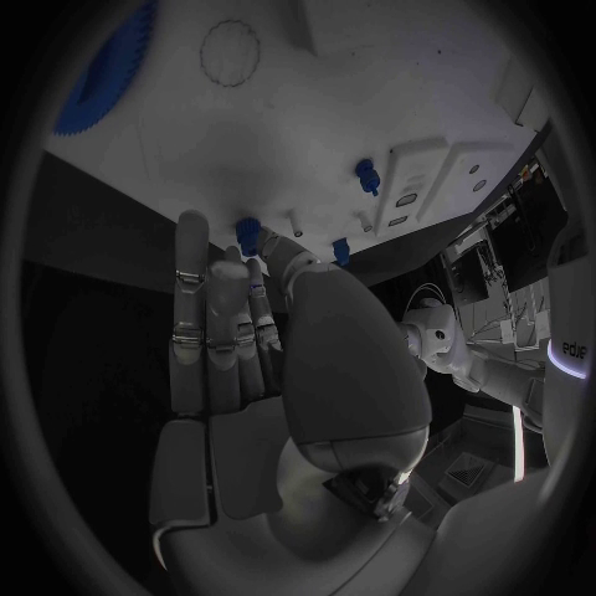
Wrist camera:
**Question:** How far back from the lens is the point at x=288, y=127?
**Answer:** 0.069 m, roughly.

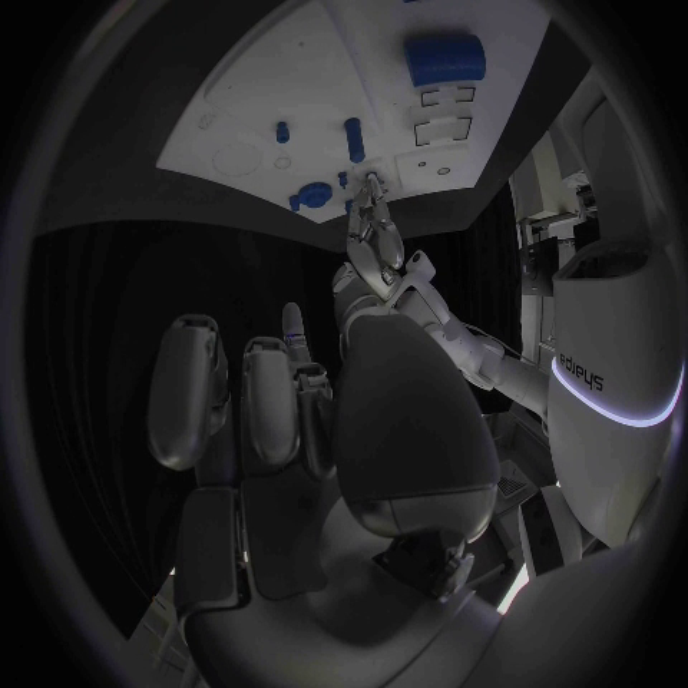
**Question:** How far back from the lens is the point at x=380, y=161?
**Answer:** 0.238 m, roughly.

